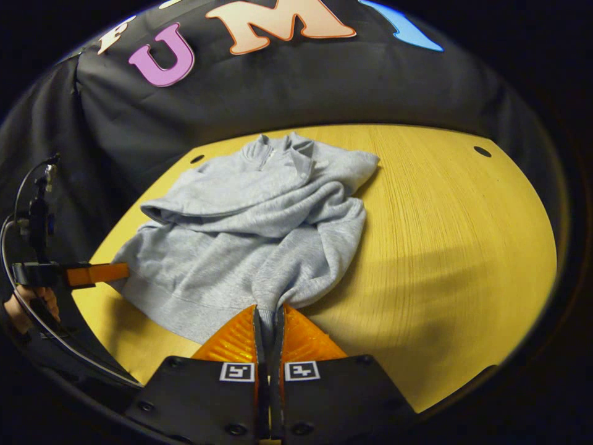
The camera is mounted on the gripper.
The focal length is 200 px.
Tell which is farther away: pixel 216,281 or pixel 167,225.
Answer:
pixel 167,225
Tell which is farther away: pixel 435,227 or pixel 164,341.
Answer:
pixel 435,227
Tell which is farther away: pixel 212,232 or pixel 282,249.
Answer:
pixel 212,232
